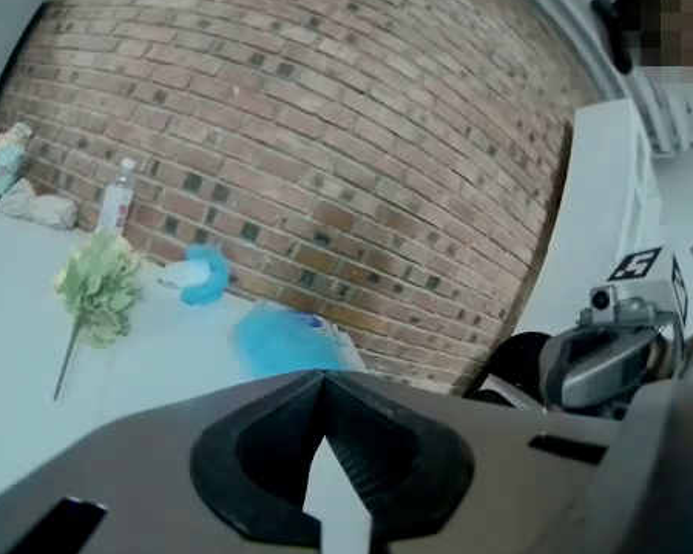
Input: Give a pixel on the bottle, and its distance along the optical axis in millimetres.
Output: (118, 193), 350 mm
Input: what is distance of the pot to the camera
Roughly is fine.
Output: Not visible.
